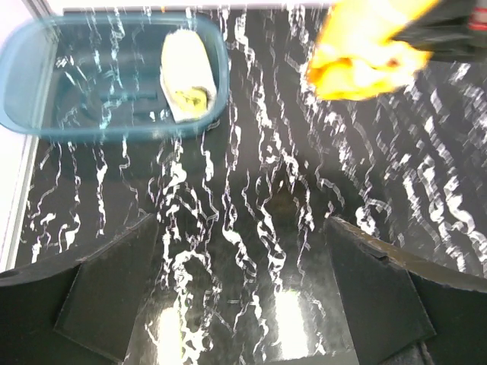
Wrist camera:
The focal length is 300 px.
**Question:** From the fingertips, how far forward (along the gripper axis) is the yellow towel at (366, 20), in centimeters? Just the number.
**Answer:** 18.4

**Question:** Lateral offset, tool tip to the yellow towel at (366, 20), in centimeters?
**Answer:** 10.3 to the right

